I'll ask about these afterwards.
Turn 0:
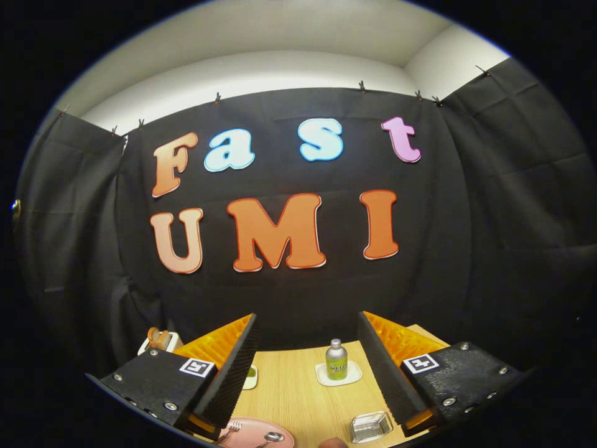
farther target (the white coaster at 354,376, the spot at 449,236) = the spot at 449,236
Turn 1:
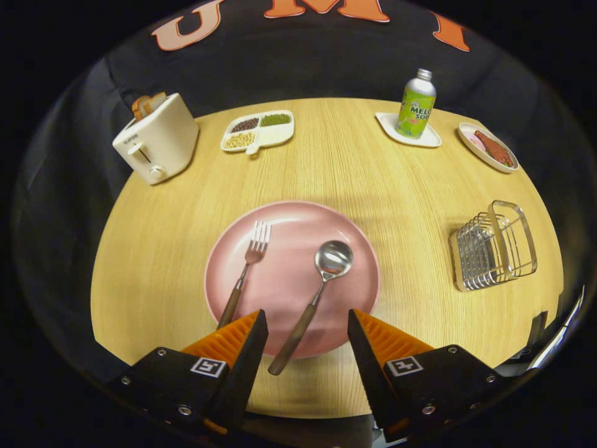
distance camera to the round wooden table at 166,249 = 29.6 centimetres
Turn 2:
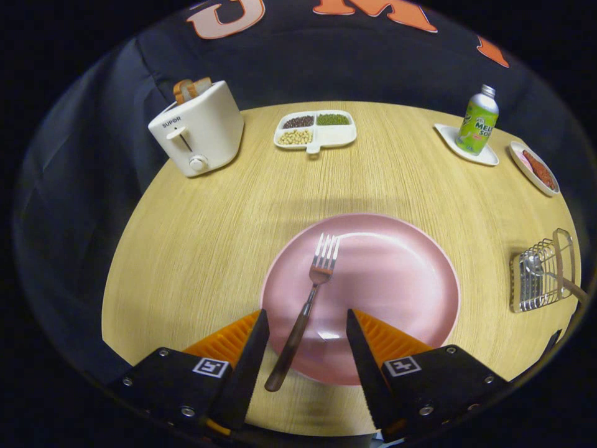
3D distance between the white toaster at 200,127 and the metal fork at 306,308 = 33.9 centimetres
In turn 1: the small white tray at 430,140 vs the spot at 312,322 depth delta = 13.7 centimetres
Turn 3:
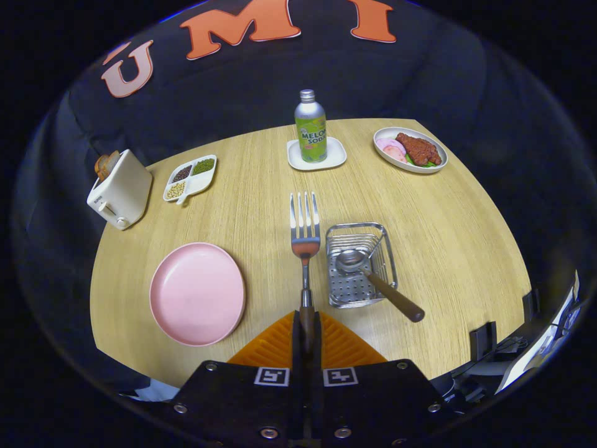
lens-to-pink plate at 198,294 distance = 30.6 centimetres
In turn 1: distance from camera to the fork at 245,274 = 25.0 centimetres
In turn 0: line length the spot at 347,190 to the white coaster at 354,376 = 76.4 centimetres
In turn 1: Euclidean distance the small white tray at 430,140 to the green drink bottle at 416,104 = 11.4 centimetres
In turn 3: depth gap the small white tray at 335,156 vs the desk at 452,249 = 17.4 centimetres
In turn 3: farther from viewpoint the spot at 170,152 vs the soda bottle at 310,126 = the spot at 170,152
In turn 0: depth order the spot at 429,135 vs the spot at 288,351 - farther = the spot at 429,135
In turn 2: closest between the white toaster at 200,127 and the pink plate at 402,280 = the pink plate
